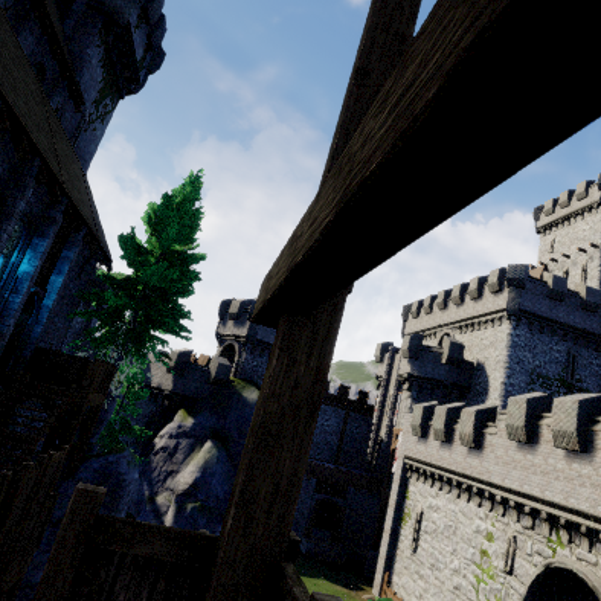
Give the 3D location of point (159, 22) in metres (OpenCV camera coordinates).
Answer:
(-8.11, -16.15, 27.34)

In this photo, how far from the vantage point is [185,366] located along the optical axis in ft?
133

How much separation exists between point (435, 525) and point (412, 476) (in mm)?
4272

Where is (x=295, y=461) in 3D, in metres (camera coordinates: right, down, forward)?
(-0.02, 0.88, 2.82)

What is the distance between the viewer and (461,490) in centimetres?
2581

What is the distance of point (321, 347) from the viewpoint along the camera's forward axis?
9.69 ft

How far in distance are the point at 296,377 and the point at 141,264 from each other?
2101 cm

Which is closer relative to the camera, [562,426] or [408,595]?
[562,426]

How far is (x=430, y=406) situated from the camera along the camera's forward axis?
3049cm

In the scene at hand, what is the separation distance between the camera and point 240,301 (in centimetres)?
4442

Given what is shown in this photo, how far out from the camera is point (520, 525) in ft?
68.3

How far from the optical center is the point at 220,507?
34.3 meters

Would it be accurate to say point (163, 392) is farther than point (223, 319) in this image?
No

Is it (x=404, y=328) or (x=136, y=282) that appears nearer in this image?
(x=136, y=282)

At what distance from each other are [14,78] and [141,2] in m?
15.0

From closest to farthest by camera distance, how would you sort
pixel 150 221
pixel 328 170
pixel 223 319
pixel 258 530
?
pixel 258 530 → pixel 328 170 → pixel 150 221 → pixel 223 319

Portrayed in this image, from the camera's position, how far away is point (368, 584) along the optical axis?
108 ft

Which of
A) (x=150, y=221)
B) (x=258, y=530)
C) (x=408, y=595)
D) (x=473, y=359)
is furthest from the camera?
(x=473, y=359)

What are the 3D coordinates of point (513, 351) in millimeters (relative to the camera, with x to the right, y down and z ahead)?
(15655, 3646, 35399)

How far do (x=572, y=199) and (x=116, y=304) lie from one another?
48.6 metres

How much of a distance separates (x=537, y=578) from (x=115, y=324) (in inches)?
776

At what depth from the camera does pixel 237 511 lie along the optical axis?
107 inches

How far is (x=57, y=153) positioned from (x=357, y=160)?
674 inches
